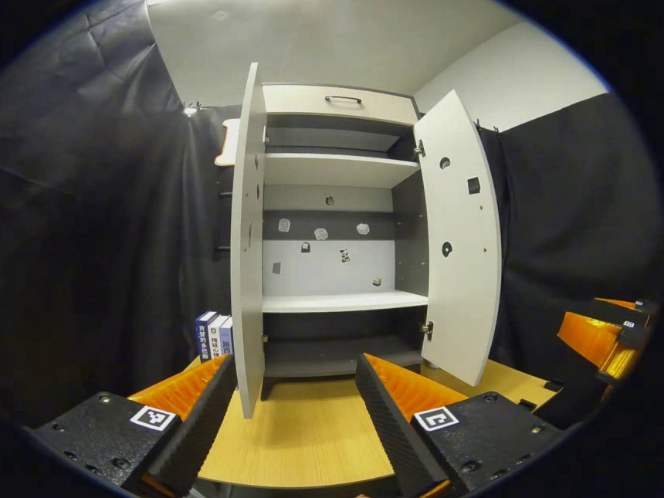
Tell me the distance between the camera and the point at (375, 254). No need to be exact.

That's 93 centimetres.

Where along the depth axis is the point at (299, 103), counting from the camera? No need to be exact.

Roughly 61 centimetres from the viewpoint.

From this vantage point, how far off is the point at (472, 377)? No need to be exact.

Roughly 41 centimetres.

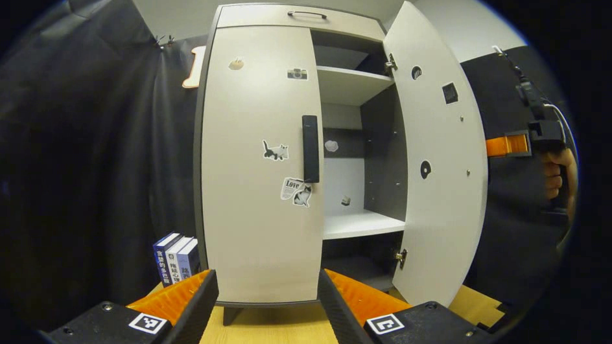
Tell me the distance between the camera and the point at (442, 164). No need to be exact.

That's 36 centimetres.

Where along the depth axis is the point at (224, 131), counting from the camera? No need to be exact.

Roughly 38 centimetres from the viewpoint.

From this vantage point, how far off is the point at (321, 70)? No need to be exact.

Roughly 47 centimetres.

